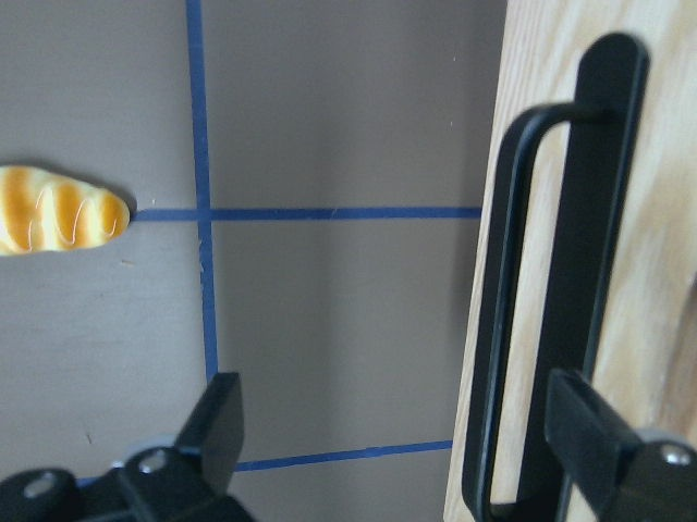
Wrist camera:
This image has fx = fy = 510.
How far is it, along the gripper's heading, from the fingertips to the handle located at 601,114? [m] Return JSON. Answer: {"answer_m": 0.039}
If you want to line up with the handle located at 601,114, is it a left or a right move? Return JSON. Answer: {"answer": "right"}
